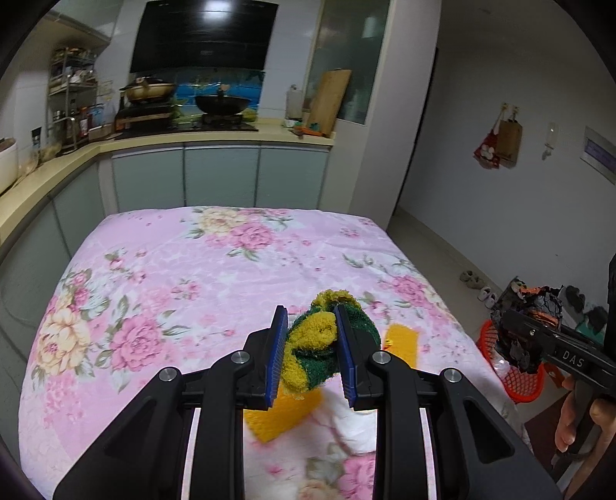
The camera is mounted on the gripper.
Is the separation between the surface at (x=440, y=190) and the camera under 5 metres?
Yes

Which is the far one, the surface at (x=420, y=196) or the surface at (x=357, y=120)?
That would be the surface at (x=420, y=196).

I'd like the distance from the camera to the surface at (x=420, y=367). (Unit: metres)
Close to 0.254 metres.

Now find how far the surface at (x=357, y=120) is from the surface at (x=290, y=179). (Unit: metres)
Just about 0.463 metres.

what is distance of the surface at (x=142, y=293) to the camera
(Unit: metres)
About 0.267 metres.

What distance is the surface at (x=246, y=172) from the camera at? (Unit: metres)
Its depth is about 1.083 metres.

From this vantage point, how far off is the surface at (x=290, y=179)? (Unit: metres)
It's roughly 1.206 metres from the lens.

